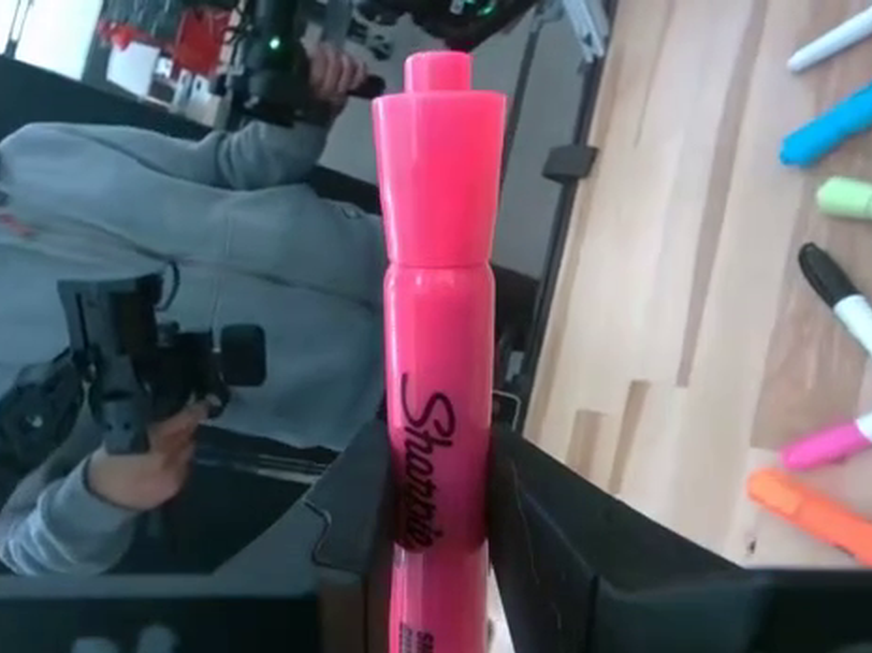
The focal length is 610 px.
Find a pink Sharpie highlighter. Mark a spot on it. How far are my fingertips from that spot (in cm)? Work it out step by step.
Where the fingertips would meet: at (437, 443), depth ≈ 10.9 cm
Pink Sharpie highlighter: at (440, 122), depth ≈ 8.3 cm
Ahead = object depth - fingertip depth = 8.3 - 10.9 = -2.6 cm
Right of the fingertips ≈ -0.2 cm
Down from the fingertips ≈ -4.8 cm
Distance = sqrt(ahead^2 + right^2 + down^2) = sqrt((-2.6)^2 + (-0.2)^2 + (-4.8)^2) = 5.5 cm
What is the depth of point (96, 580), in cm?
3.6
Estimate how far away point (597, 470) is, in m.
0.406
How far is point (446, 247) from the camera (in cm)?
8.6
